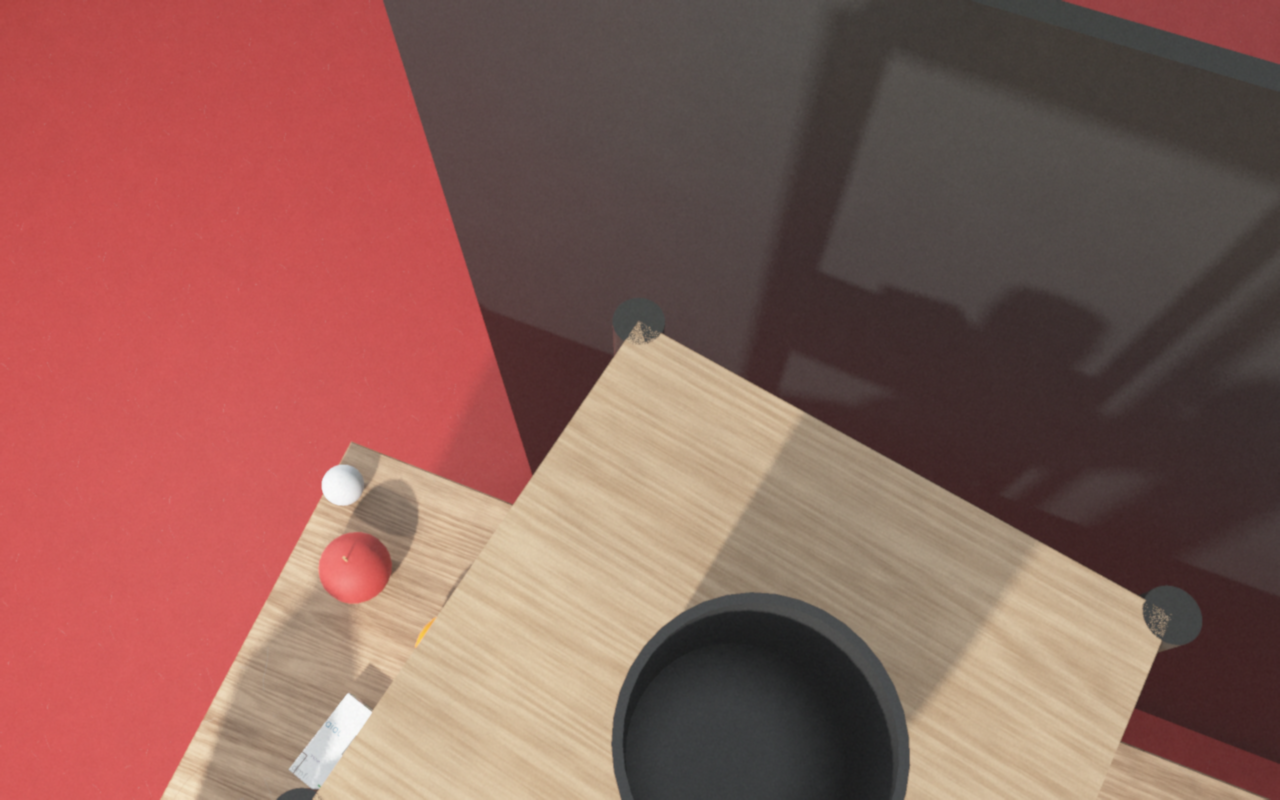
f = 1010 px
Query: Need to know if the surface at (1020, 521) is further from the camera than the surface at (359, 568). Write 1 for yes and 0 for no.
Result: 1
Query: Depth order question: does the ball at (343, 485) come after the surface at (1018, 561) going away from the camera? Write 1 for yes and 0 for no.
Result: 1
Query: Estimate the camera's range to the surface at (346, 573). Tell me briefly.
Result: The depth at the surface at (346, 573) is 92.8 centimeters.
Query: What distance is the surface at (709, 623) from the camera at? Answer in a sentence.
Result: The camera sees the surface at (709, 623) at a depth of 30.3 centimeters.
